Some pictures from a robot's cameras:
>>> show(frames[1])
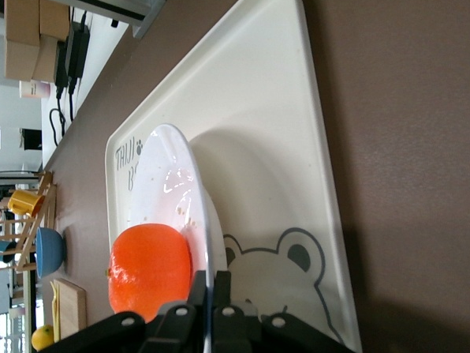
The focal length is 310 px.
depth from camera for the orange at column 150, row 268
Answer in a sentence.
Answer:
The depth is 19.2cm.
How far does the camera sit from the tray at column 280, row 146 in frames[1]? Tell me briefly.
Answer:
Depth: 19.3cm.
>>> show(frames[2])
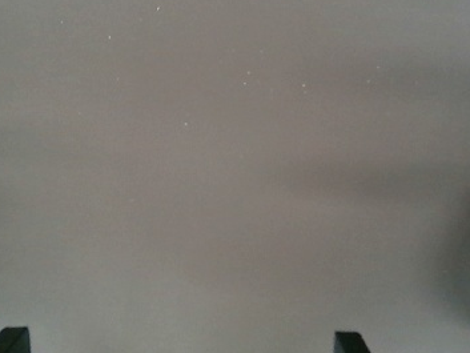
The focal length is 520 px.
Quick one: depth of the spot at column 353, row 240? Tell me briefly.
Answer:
Estimated at 55.3cm.
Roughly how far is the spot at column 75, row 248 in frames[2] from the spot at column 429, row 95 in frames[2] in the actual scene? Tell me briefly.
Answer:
Somewhere around 39.7cm.
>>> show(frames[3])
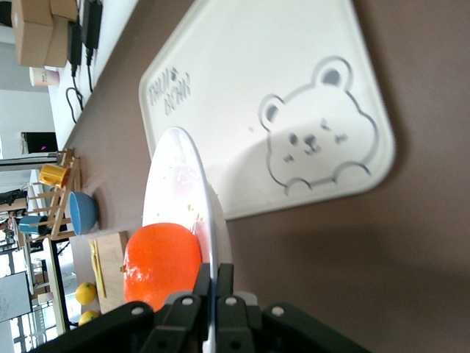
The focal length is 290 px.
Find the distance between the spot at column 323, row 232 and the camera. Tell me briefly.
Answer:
Depth: 25.8cm.
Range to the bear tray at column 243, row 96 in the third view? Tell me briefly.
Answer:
Looks like 31.7cm.
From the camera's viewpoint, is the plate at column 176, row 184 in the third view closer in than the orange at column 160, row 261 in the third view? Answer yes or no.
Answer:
No
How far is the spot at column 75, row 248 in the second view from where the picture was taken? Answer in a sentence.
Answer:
I'd estimate 56.3cm.
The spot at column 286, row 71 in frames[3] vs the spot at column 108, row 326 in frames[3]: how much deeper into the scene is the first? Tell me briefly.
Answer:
16.8cm farther.
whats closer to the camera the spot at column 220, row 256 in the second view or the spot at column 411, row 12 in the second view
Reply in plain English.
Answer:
The spot at column 411, row 12 in the second view, I think.
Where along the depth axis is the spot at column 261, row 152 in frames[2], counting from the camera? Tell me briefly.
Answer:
Around 51.1cm.
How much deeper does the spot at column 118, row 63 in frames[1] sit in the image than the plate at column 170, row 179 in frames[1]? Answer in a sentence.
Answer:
Depth difference is 22.3cm.
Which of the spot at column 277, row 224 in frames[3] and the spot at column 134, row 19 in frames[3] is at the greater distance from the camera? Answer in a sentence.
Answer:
The spot at column 134, row 19 in frames[3] is more distant.
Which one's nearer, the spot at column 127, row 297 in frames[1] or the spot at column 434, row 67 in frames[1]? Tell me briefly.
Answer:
the spot at column 434, row 67 in frames[1]
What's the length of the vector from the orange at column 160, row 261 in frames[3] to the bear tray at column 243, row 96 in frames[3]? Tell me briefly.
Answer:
Around 20.2cm, point to point.
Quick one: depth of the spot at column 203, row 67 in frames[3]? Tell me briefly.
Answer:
Close to 36.9cm.
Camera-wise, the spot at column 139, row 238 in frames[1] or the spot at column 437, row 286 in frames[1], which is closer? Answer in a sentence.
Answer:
The spot at column 437, row 286 in frames[1] is closer to the camera.
